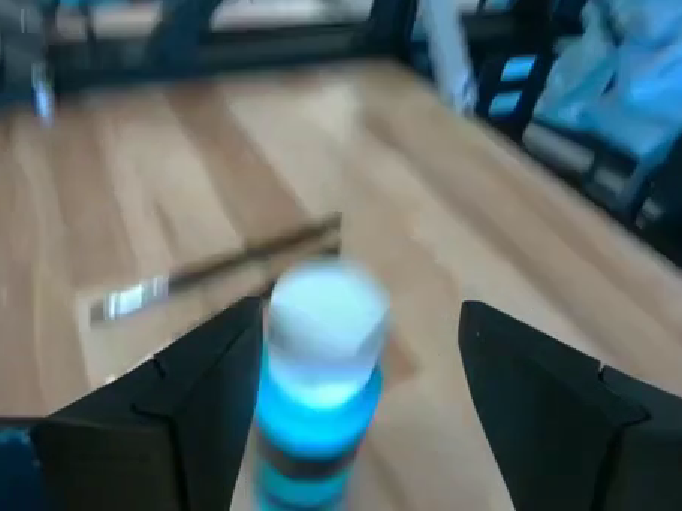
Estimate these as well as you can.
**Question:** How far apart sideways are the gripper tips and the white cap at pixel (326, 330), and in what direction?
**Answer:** 0.9 centimeters left, approximately.

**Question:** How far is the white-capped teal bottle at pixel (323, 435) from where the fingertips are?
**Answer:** 2.7 centimeters, roughly.

